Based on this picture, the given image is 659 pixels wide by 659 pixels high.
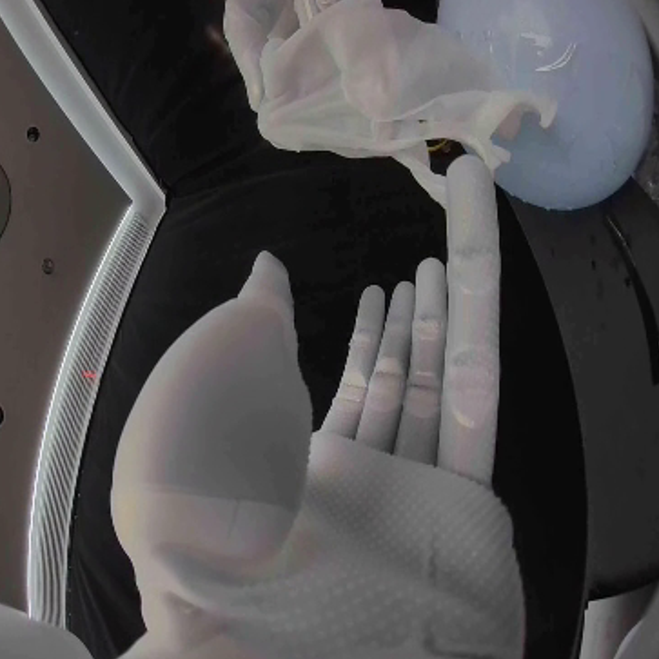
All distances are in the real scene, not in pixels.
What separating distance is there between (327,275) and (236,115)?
2.974ft

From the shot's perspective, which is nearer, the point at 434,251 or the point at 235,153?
the point at 434,251

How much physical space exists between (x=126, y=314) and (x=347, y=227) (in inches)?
46.64

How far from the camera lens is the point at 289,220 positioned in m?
0.906

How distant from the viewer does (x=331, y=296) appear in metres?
0.734

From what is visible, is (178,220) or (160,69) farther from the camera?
(178,220)

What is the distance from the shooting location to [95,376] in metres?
0.865

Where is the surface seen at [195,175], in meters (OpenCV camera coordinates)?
(-0.808, -0.768, 1.248)

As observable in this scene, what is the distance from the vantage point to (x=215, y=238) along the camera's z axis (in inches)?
39.73

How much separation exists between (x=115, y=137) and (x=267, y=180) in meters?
1.005

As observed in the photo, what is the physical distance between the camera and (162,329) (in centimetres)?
89.7

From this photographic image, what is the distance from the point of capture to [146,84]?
2.622 ft

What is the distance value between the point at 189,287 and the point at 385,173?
88.5cm

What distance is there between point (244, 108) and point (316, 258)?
32.19 inches

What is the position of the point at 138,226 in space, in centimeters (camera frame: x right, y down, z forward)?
(-111.5, -49.8, 112.3)

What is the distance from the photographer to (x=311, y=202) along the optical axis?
907 mm

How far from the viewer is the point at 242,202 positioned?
104.8 cm

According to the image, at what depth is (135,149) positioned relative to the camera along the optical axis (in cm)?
104.3

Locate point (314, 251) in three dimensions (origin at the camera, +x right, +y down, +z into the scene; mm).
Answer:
(-47, -212, 815)

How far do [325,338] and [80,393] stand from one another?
1.204 m
